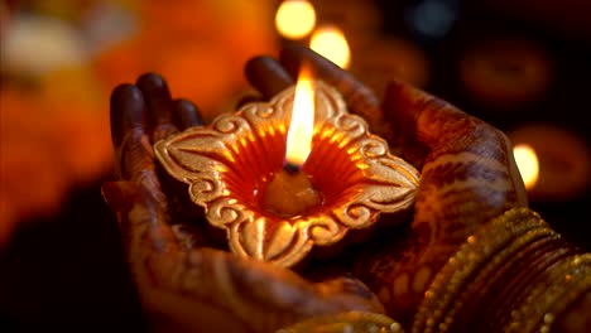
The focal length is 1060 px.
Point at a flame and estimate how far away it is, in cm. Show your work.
Location: (301, 121)
Edge pixels: (296, 164), (307, 71)
Span in the image = √((307 - 296)² + (164 - 71)²) = 94 px
Actual span ≈ 3.5 cm
Depth = focal length · actual span / span in the image = 1060 · 3.5 / 94 = 39.5 cm
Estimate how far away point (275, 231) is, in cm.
37.2
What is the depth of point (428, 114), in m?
0.409
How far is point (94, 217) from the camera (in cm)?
51.3
